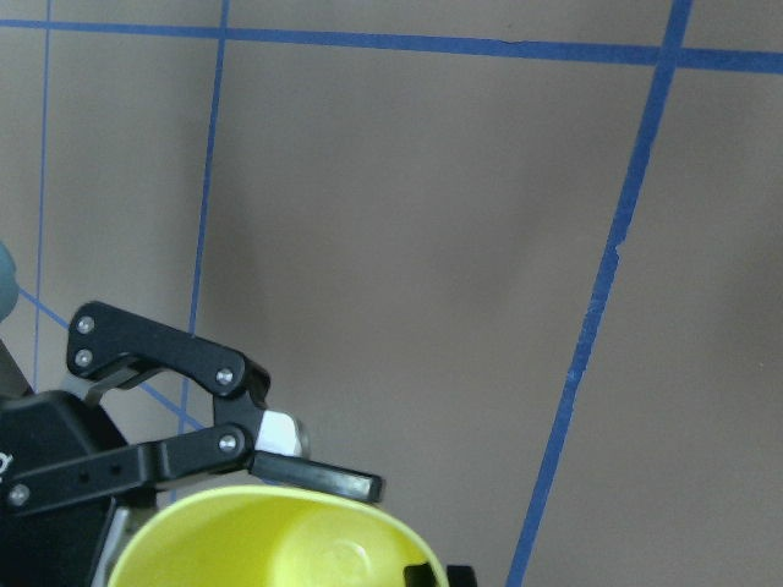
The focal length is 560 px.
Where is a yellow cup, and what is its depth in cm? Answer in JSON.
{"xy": [248, 535], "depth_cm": 19.0}
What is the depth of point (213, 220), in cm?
57.0
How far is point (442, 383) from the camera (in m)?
0.410
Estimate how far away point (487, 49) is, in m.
0.366
